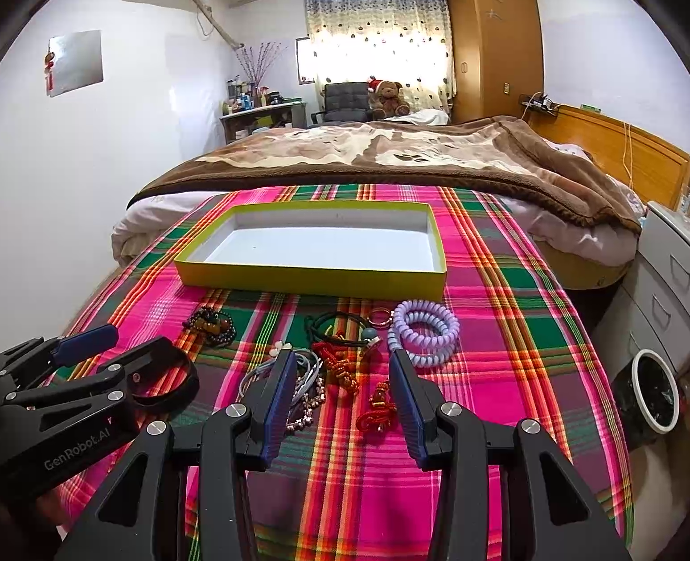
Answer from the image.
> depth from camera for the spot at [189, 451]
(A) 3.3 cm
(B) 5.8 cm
(B)
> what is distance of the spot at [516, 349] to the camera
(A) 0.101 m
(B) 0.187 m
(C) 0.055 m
(B)
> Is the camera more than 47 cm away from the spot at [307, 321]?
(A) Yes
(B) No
(B)
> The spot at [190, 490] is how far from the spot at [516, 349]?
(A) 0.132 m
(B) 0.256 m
(B)
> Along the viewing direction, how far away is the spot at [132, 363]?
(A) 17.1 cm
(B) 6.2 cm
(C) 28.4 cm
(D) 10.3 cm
(D)
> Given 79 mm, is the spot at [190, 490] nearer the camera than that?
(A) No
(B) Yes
(A)
